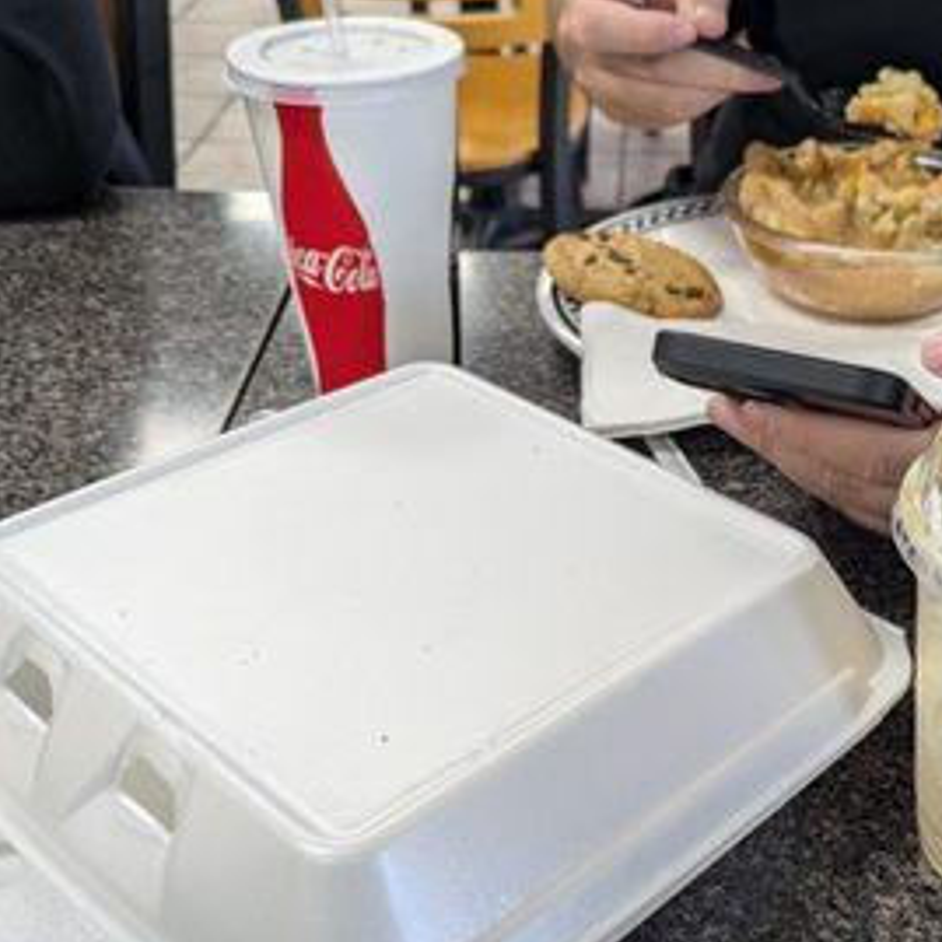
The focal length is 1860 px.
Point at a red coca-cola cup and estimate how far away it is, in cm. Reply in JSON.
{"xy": [358, 183], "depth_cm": 63.0}
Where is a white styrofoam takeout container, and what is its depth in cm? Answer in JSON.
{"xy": [355, 737], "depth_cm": 46.2}
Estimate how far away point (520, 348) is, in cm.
80.7
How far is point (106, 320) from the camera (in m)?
0.814
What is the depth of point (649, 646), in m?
0.500
